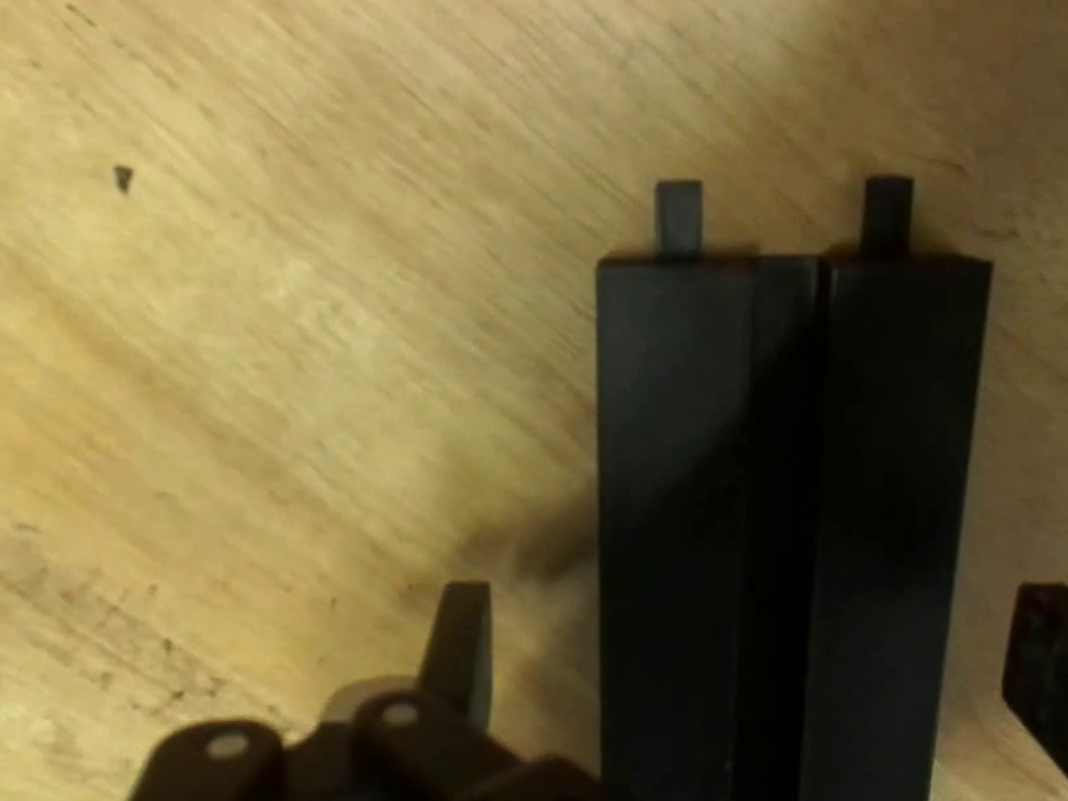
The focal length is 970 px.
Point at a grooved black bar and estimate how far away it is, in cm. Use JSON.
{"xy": [904, 326], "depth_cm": 15.5}
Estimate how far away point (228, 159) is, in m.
0.17
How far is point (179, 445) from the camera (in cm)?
18.9
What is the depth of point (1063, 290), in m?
0.17
